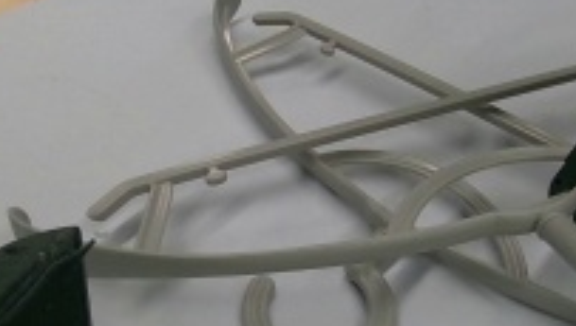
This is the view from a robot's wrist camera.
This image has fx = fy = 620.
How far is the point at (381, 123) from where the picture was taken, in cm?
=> About 33.8 centimetres
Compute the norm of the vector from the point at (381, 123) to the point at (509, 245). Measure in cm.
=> About 9.8 centimetres
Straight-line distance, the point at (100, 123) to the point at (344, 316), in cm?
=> About 18.5 centimetres
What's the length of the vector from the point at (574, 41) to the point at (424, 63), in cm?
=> About 11.0 centimetres
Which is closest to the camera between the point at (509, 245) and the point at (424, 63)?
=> The point at (509, 245)
